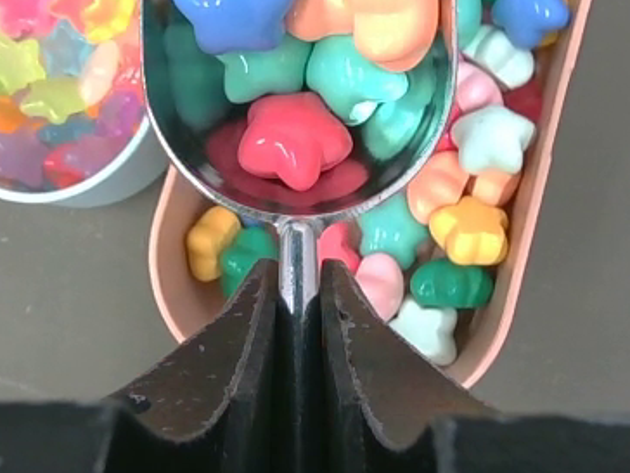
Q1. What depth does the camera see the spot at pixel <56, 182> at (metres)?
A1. 0.215 m.

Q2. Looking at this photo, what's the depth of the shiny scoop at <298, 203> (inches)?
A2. 4.9 in.

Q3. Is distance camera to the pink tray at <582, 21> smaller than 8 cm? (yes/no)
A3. No.

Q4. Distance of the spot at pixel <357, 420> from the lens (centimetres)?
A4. 7.1 cm.

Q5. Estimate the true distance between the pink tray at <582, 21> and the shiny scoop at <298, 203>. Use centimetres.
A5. 11.0 cm.

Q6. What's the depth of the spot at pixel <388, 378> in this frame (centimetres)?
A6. 8.6 cm.

